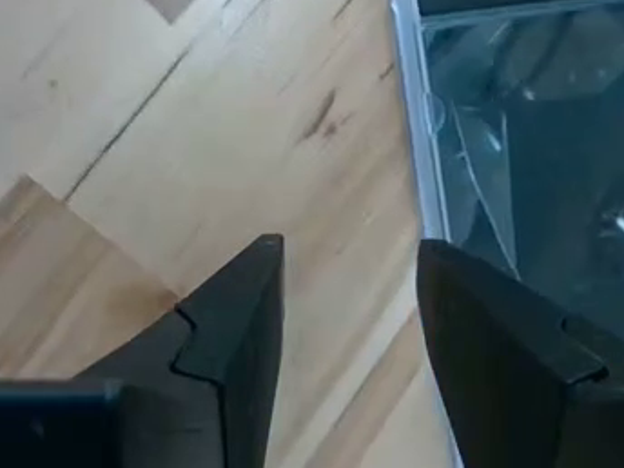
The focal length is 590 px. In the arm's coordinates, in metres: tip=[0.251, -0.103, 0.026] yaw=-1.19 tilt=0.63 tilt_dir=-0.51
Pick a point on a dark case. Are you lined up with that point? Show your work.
Dark case: at (612, 160)
Spot straight below the gripper: (293, 253)
Error right in the image ≈ 0.092 m
Error up in the image ≈ 0.022 m
Image right, in the arm's axes = (cos(yaw), sin(yaw)) = (cos(-1.19), sin(-1.19)) = (0.372, -0.928)
Image up, in the arm's axes = (-sin(yaw), cos(yaw)) = (0.928, 0.372)
Move = error right * image right + error up * image up = 0.092 * (0.372, -0.928) + 0.022 * (0.928, 0.372) = (0.055, -0.077) m
Target = tip + move = (0.251, -0.103) + (0.055, -0.077) = (0.306, -0.180) m
Length of the move = sqrt(0.055^2 + (-0.077)^2) = 0.095 m
Lined up (within 0.02 m)? 0.095 >= 0.02, so no
